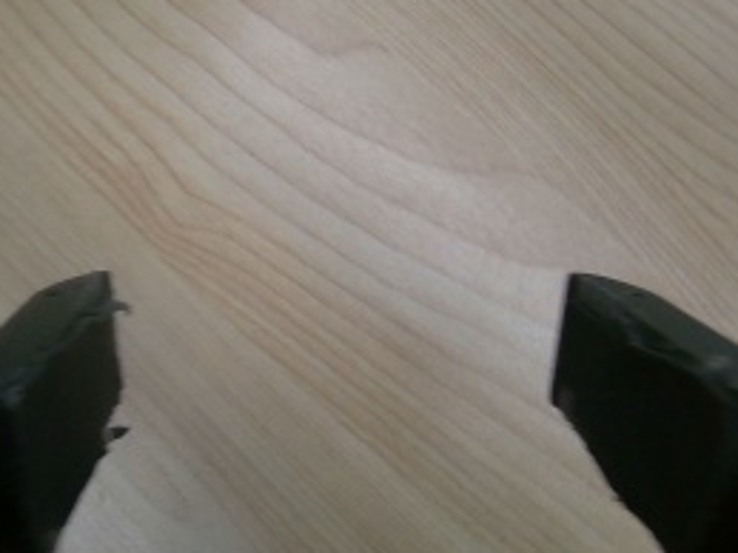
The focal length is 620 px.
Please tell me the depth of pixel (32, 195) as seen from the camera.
164 millimeters
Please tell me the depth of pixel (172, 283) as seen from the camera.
166 millimeters
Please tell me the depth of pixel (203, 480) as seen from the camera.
163 millimeters
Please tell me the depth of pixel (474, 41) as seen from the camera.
175 millimeters
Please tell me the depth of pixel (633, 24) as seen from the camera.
178 millimeters
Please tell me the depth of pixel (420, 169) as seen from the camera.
172 millimeters
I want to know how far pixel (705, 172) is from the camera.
177 millimeters
